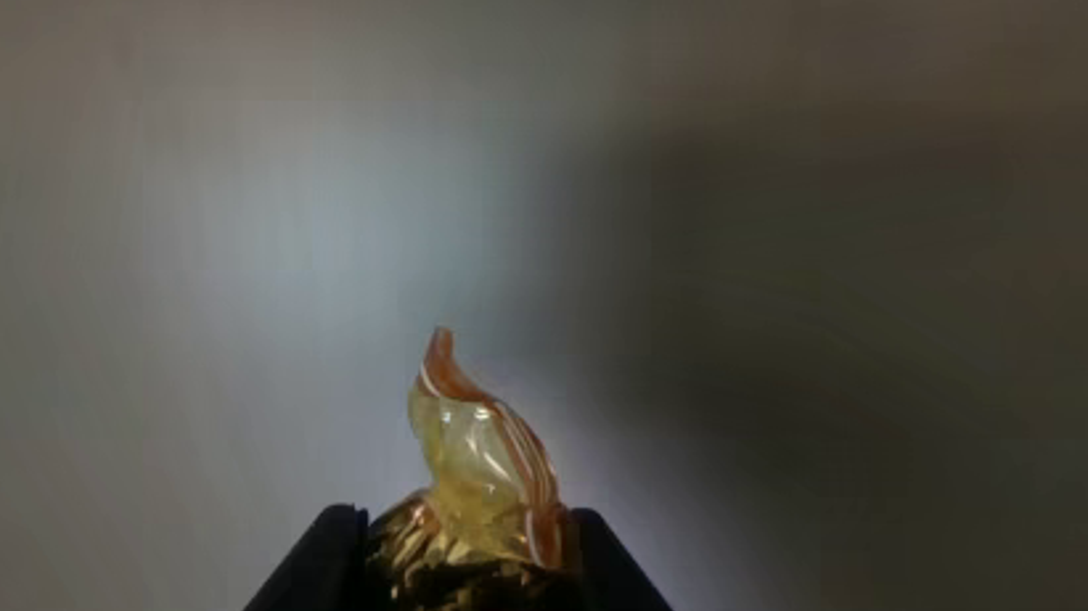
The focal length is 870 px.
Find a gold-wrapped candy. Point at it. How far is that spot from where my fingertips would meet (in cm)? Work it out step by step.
Where the fingertips would meet: at (480, 512), depth ≈ 9.9 cm
Gold-wrapped candy: at (467, 559), depth ≈ 8.4 cm
Forward = object depth − fingertip depth = 8.4 − 9.9 = -1.5 cm
Right of the fingertips ≈ -0.1 cm
Down from the fingertips ≈ 0.0 cm
Straight-line distance = √(forward² + right² + down²) = √((-1.5)² + (-0.1)² + 0.0²) = 1.5 cm
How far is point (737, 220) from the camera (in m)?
0.214
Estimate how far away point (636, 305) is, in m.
0.216
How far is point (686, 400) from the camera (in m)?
0.215
